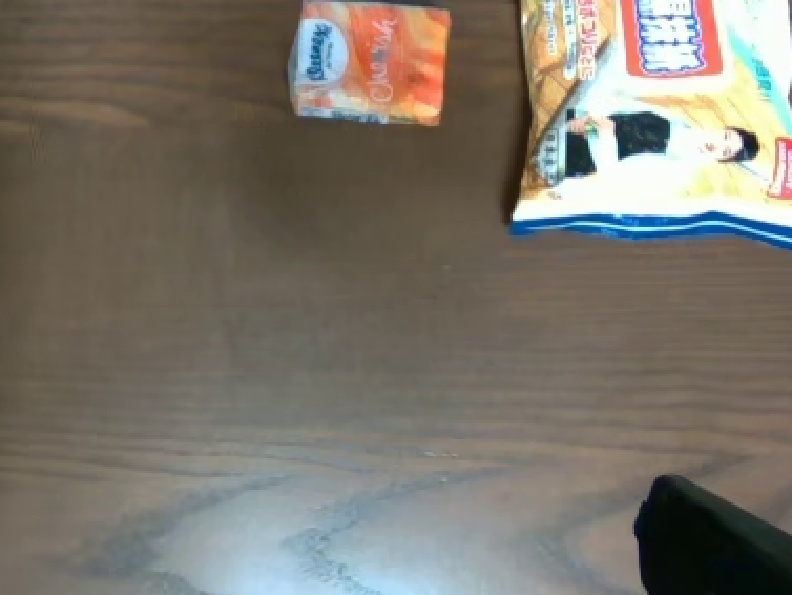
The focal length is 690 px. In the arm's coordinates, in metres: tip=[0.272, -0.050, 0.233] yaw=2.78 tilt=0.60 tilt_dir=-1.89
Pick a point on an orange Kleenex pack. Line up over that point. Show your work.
Orange Kleenex pack: pixel (370, 45)
Where the gripper would land: (315, 413)
Gap right in the image ≈ 0.025 m
Gap up in the image ≈ 0.174 m
Image right, in the arm's axes = (cos(yaw), sin(yaw)) = (cos(2.78), sin(2.78)) = (-0.935, 0.354)
Image up, in the arm's axes = (-sin(yaw), cos(yaw)) = (-0.354, -0.935)
Move = gap right × image right + gap up × image up = 0.025 × (-0.935, 0.354) + 0.174 × (-0.354, -0.935) = (-0.085, -0.154) m
Target = tip + move = (0.272, -0.050) + (-0.085, -0.154) = (0.187, -0.204) m
Length of the move = √((-0.085)² + (-0.154)²) = 0.176 m
Already lined up (within 0.02 m)? 0.176 ≥ 0.02, so no
